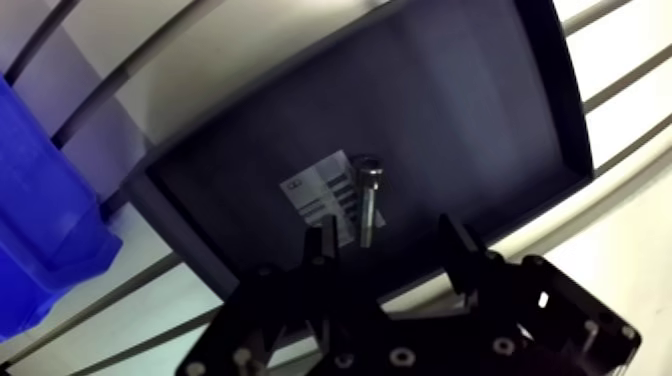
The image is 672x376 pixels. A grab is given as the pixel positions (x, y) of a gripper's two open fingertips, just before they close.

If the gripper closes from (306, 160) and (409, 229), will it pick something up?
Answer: Yes

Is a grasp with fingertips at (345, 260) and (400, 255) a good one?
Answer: No

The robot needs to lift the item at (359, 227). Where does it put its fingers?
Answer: [[332, 203], [394, 199]]

